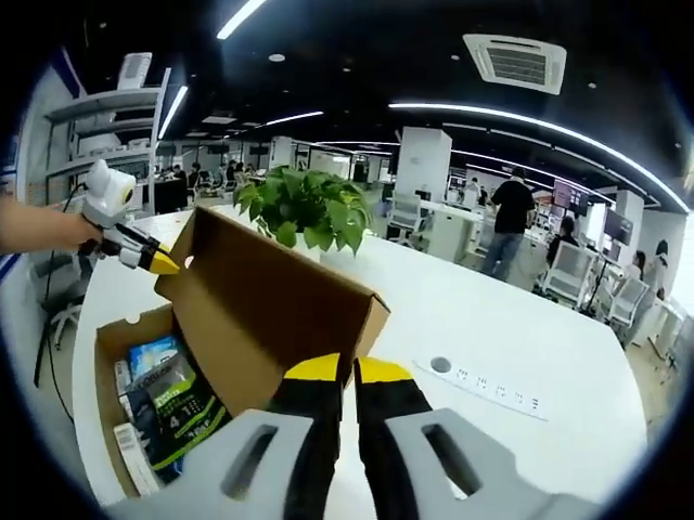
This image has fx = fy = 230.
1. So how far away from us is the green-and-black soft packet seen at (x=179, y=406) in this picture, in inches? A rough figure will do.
It's 6 inches away.
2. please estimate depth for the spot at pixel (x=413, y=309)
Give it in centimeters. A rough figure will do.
About 53 centimeters from the camera.
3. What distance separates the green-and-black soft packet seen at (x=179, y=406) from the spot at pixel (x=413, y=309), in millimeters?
They're about 507 millimeters apart.
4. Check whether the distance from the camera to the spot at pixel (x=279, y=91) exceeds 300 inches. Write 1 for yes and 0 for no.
0
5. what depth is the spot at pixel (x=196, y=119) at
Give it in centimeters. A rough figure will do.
436 centimeters or so.
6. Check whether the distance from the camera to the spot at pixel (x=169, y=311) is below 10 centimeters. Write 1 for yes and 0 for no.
0
